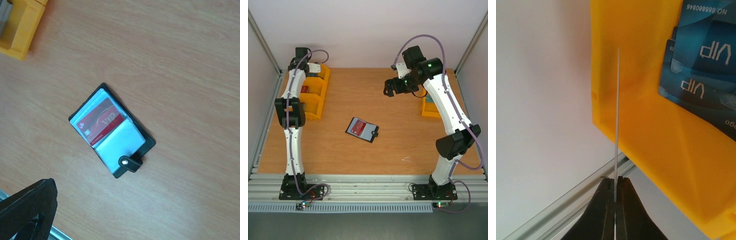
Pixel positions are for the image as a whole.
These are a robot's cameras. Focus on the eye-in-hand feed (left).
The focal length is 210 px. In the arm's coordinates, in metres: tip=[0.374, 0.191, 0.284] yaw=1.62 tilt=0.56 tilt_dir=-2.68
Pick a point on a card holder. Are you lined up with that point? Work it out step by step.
Card holder: pixel (111, 130)
Going straight down, the gripper lands at: (188, 144)
Gap right in the picture ~ -0.140 m
Gap up in the picture ~ 0.024 m
Picture right, in the arm's axes = (cos(yaw), sin(yaw)) = (cos(1.62), sin(1.62)) = (-0.049, 0.999)
Picture up, in the arm's axes = (-sin(yaw), cos(yaw)) = (-0.999, -0.049)
Move = gap right * picture right + gap up * picture up = -0.140 * (-0.049, 0.999) + 0.024 * (-0.999, -0.049) = (-0.017, -0.141) m
Goal = tip + move = (0.374, 0.191) + (-0.017, -0.141) = (0.357, 0.050) m
Length of the move = sqrt((-0.017)**2 + (-0.141)**2) = 0.142 m
Lined up (within 0.02 m)? 0.142 >= 0.02, so no
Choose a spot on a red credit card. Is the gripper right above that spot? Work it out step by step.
Red credit card: pixel (99, 121)
Going straight down, the gripper lands at: (188, 144)
Gap right in the picture ~ -0.163 m
Gap up in the picture ~ 0.040 m
Picture right, in the arm's axes = (cos(yaw), sin(yaw)) = (cos(1.62), sin(1.62)) = (-0.049, 0.999)
Picture up, in the arm's axes = (-sin(yaw), cos(yaw)) = (-0.999, -0.049)
Move = gap right * picture right + gap up * picture up = -0.163 * (-0.049, 0.999) + 0.040 * (-0.999, -0.049) = (-0.032, -0.165) m
Goal = tip + move = (0.374, 0.191) + (-0.032, -0.165) = (0.342, 0.026) m
Length of the move = sqrt((-0.032)**2 + (-0.165)**2) = 0.168 m
Lined up (within 0.02 m)? 0.168 >= 0.02, so no
